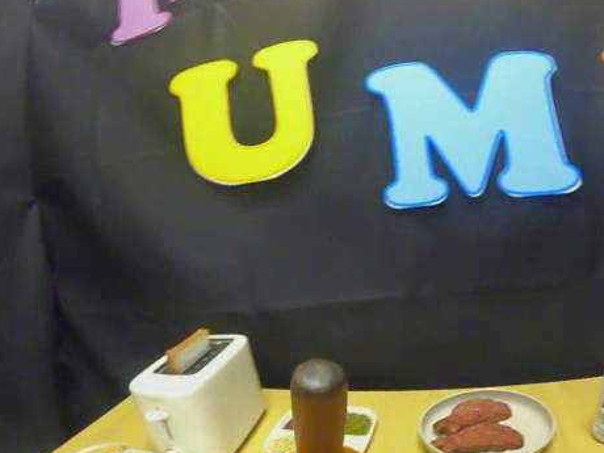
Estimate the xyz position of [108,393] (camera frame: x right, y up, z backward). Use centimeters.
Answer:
(-53.7, -49.7, -100.2)

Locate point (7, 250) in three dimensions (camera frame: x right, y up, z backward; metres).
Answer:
(-0.738, -0.037, -0.896)

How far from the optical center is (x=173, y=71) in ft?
2.981

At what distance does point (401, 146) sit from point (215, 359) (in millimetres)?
531

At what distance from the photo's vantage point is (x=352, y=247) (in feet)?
2.643

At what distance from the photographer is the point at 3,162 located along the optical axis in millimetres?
914

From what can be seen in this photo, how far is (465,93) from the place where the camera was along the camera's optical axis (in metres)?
0.727

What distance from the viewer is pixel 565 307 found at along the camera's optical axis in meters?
0.683

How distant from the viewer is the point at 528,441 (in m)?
0.464

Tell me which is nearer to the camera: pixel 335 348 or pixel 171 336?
pixel 335 348

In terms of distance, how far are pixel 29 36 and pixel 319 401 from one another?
4.721ft

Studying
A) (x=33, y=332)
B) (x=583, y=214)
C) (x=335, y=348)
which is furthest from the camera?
(x=33, y=332)

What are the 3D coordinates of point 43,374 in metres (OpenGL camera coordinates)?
(-0.675, -0.407, -0.902)

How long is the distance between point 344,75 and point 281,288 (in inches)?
19.68

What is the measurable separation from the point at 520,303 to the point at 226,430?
572 mm

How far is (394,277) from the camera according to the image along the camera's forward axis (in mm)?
783

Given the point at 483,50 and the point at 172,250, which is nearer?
the point at 483,50

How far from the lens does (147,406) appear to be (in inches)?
20.32

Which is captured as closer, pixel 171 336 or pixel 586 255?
pixel 586 255

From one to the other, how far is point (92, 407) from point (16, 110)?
96.7cm

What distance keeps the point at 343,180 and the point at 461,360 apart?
1.496 ft

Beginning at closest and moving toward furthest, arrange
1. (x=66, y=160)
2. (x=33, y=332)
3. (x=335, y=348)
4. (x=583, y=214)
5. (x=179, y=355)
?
(x=179, y=355) → (x=583, y=214) → (x=335, y=348) → (x=33, y=332) → (x=66, y=160)

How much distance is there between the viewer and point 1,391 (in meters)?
0.772
